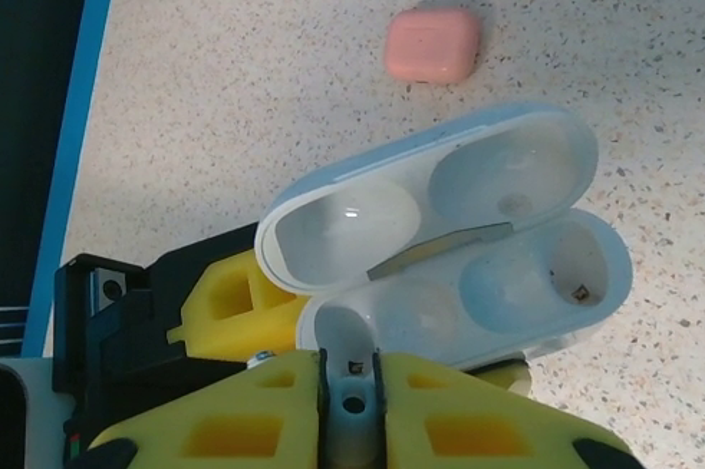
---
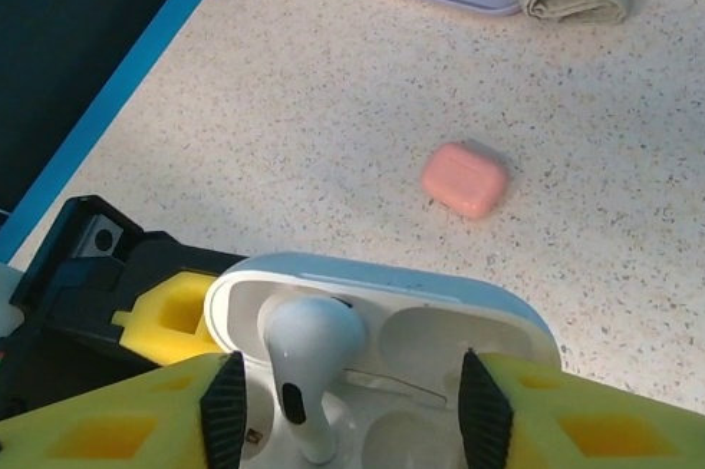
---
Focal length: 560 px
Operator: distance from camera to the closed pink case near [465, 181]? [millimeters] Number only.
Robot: 394
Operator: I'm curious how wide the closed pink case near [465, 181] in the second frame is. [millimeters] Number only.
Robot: 57
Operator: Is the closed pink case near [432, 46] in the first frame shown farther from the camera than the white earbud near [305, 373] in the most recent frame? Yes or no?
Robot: Yes
